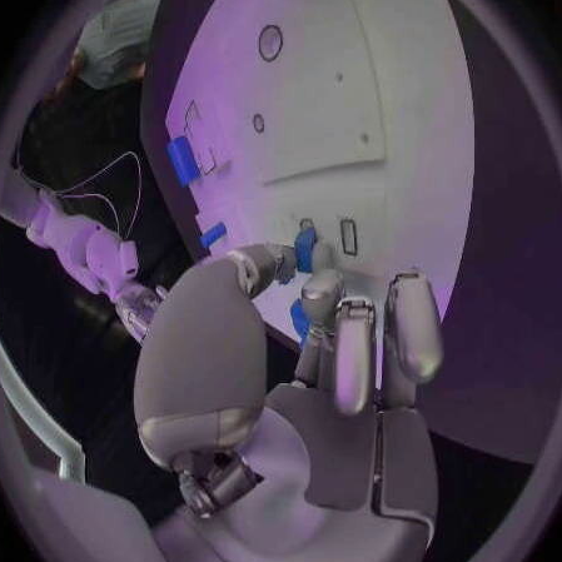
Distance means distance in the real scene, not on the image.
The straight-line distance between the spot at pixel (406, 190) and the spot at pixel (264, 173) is 0.11 metres.
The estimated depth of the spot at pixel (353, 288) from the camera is 0.15 metres.
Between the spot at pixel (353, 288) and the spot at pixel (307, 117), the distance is 0.12 metres.
